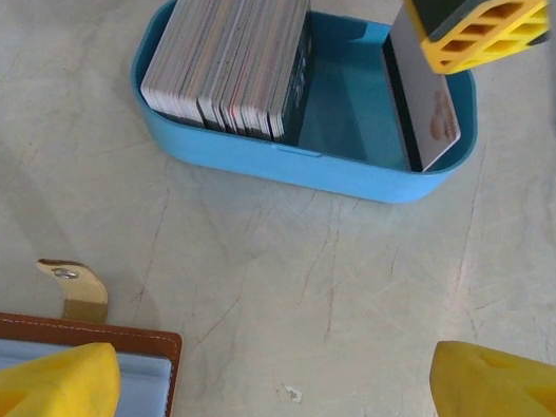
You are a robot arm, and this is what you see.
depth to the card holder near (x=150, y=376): 19 cm.
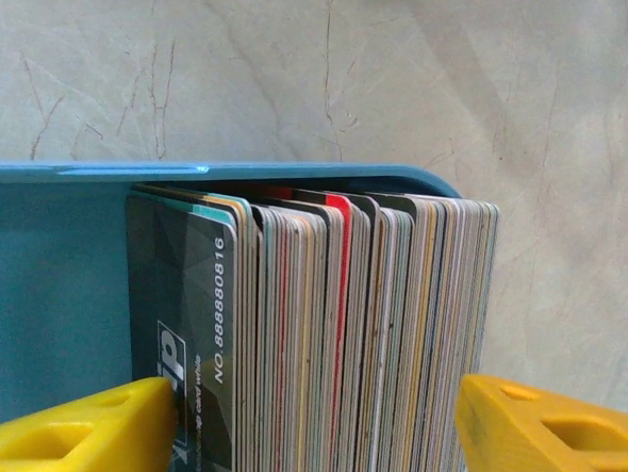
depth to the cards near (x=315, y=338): 8 cm.
